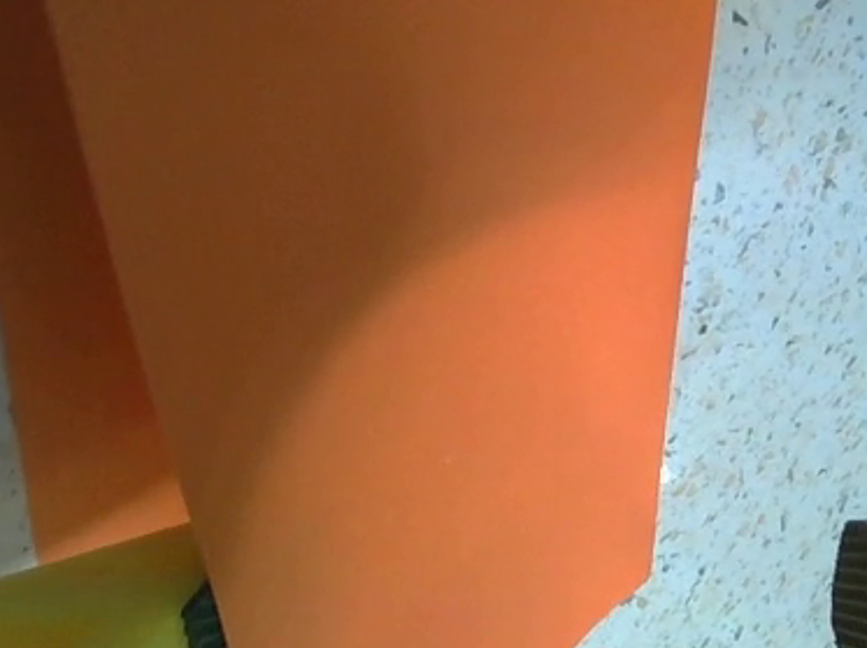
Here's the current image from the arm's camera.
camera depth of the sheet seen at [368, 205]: 10.8 centimeters
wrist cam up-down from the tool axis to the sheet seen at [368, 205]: Up by 2.6 centimeters
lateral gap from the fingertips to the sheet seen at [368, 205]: Left by 2.4 centimeters
